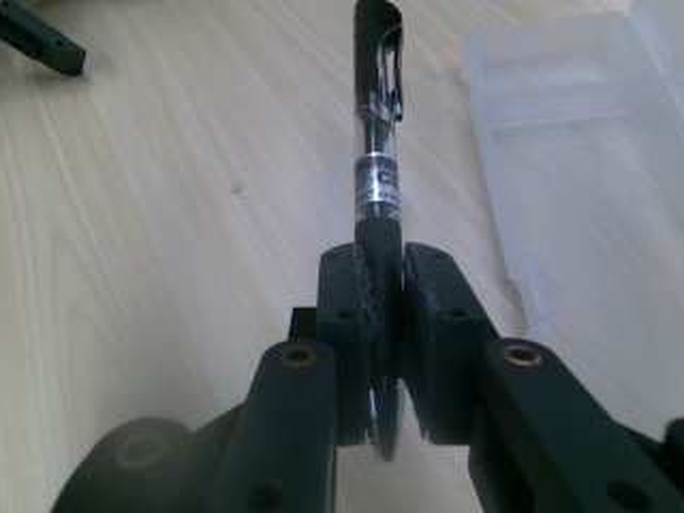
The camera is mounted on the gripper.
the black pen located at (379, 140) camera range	11 cm.
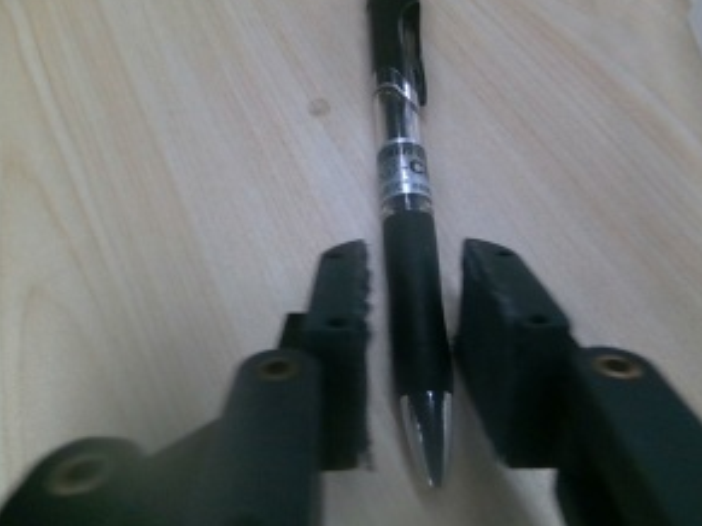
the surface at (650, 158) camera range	13 cm.
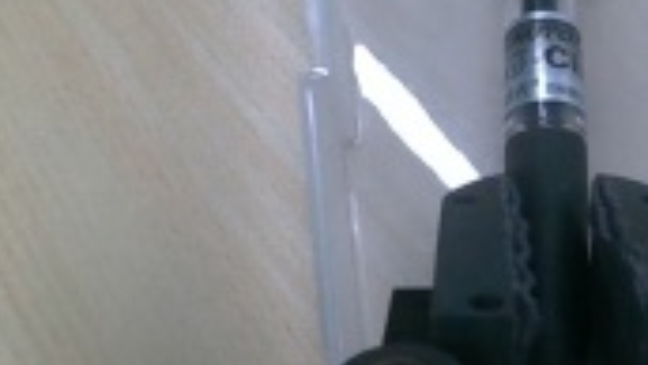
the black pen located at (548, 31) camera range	11 cm.
